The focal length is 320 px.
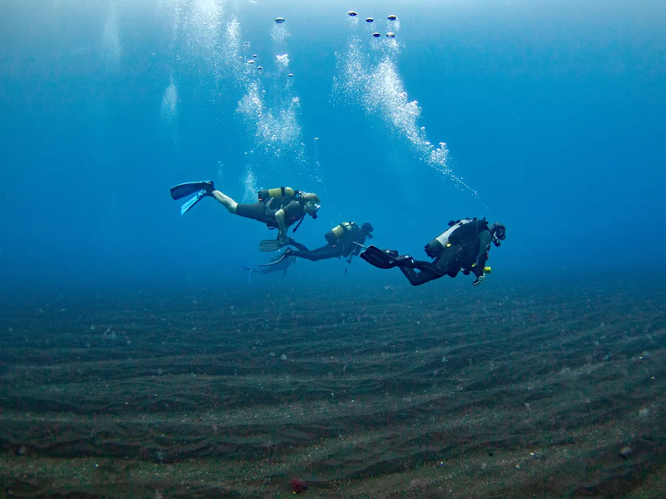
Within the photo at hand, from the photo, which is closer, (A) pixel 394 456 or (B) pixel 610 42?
(A) pixel 394 456

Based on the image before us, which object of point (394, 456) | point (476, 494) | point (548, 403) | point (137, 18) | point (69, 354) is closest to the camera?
point (476, 494)

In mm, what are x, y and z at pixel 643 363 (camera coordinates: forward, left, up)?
(6816, -6557, -2408)

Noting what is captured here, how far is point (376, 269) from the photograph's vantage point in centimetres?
4188

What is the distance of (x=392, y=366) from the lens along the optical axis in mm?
7188

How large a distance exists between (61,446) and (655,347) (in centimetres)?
1208

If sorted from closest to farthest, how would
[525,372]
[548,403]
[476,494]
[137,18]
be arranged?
[476,494]
[548,403]
[525,372]
[137,18]

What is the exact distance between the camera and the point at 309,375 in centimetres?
687

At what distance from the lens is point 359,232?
1184 cm

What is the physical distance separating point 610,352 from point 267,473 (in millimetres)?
8228

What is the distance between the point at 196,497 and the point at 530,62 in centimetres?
9855

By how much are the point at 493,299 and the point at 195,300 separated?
1490 centimetres

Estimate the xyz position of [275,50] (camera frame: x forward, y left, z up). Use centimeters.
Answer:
(6028, 1083, 3716)

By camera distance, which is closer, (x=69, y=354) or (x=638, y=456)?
(x=638, y=456)

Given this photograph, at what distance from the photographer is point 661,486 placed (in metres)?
3.46

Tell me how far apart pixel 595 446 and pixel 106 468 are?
245 inches

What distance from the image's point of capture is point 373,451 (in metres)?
4.29

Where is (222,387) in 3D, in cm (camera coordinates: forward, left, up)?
(610, 208, -262)

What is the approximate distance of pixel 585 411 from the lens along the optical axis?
5082 mm

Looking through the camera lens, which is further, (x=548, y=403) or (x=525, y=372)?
(x=525, y=372)

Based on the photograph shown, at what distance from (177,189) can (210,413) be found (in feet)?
27.3

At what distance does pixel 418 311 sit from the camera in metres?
13.3

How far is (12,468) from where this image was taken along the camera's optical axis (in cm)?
386
